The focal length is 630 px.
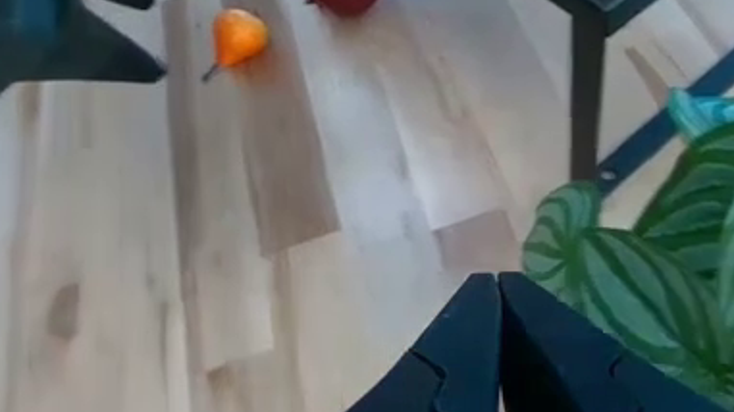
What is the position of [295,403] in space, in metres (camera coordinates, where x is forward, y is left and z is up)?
(0.292, 0.031, -0.089)

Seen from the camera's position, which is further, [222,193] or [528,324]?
[222,193]

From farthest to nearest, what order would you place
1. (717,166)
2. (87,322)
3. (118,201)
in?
(118,201) > (87,322) > (717,166)

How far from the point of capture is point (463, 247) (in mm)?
306

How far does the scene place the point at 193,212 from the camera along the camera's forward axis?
14.22 inches

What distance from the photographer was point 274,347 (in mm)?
308

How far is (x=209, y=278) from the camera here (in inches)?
13.30

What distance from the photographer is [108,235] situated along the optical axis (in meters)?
0.370

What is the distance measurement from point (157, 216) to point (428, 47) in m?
0.184

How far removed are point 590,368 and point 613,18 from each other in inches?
5.78

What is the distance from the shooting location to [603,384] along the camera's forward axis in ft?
0.211

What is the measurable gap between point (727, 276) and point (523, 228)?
15.3 centimetres

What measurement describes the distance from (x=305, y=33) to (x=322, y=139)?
88mm

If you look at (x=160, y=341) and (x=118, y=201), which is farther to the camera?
(x=118, y=201)

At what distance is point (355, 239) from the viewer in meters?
0.324

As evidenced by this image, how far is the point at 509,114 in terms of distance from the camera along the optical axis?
1.102 ft

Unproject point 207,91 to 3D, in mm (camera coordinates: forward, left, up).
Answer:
(407, 99, 72)

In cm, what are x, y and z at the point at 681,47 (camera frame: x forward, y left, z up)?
(32.7, -17.5, 8.9)

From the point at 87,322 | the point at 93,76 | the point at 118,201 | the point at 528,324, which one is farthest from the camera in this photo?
the point at 118,201

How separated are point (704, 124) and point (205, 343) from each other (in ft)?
0.805

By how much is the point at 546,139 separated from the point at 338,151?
115 mm

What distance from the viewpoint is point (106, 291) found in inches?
13.80
